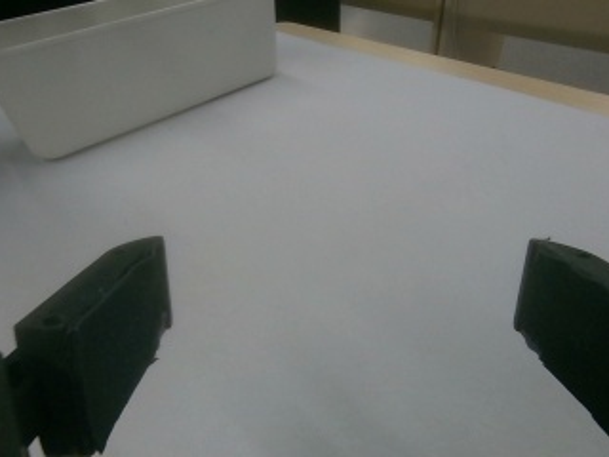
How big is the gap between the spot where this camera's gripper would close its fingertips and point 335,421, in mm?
102

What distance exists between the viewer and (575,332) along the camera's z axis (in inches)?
3.13

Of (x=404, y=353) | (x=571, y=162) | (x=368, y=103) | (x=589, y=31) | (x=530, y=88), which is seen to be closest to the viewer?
(x=404, y=353)

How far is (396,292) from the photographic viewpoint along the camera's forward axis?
230 millimetres

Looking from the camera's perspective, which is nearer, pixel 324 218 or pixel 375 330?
pixel 375 330

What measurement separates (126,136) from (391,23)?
2055 mm

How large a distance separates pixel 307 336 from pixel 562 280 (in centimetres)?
14.7

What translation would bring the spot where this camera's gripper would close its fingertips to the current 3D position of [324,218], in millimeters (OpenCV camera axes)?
(5, -14, 168)

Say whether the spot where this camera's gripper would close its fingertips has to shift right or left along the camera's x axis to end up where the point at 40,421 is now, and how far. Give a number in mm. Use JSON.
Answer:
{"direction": "left", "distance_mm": 47}

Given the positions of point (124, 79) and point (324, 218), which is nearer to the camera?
point (324, 218)

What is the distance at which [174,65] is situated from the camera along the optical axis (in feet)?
1.25

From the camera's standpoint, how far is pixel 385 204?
11.35 inches

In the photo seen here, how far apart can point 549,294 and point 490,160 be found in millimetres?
261

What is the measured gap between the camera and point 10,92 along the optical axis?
317mm

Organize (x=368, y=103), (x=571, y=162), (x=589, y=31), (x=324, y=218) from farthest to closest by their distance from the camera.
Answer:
(x=589, y=31)
(x=368, y=103)
(x=571, y=162)
(x=324, y=218)

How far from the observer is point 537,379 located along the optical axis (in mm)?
187

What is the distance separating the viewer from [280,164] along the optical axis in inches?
13.08

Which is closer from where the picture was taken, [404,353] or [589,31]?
[404,353]

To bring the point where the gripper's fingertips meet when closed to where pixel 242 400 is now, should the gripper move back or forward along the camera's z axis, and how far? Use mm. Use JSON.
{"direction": "forward", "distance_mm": 76}

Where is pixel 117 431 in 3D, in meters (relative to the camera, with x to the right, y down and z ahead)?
(-0.082, 0.089, 0.181)

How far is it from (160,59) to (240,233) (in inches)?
7.93

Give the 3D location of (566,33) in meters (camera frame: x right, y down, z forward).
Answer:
(0.903, -0.674, 1.417)

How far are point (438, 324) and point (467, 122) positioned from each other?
22.2 cm

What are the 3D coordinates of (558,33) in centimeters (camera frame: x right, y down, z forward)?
(88.7, -68.1, 143.3)

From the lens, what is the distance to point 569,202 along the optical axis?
278 mm

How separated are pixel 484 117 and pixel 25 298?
379 millimetres

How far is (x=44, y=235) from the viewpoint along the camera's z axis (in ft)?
0.93
